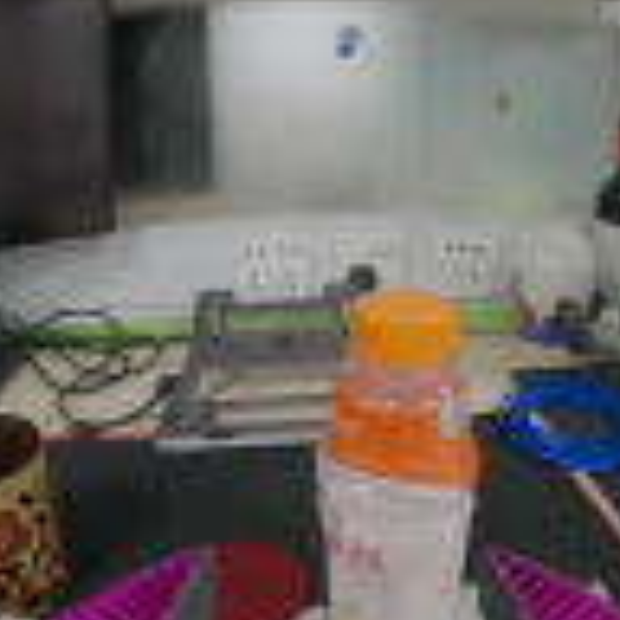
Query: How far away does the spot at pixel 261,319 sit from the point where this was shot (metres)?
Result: about 0.596m
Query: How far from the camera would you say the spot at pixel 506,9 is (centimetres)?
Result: about 58.9cm
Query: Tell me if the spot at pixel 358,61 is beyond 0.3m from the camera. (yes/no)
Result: yes
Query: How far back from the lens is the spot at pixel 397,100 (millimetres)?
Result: about 629mm
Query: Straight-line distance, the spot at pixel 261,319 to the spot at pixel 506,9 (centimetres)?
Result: about 47.6cm
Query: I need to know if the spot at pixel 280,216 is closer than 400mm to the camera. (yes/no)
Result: no
